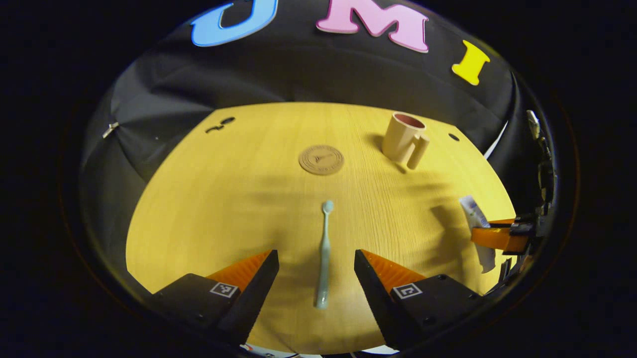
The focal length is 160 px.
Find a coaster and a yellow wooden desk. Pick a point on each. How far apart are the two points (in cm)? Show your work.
Coaster: pixel (322, 159), depth ≈ 31.4 cm
Yellow wooden desk: pixel (223, 199), depth ≈ 24.4 cm
Offset across the image ≈ 19.3 cm
Depth offset = 31.4 - 24.4 = 7.0 cm
Total distance = √(offset across the image² + depth offset²) = √(19.3² + 7.0²) = 20.5 cm
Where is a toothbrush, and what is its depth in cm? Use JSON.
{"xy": [325, 254], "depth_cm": 19.4}
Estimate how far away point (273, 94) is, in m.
0.465
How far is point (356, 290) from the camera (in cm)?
15.8
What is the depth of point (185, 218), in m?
0.210
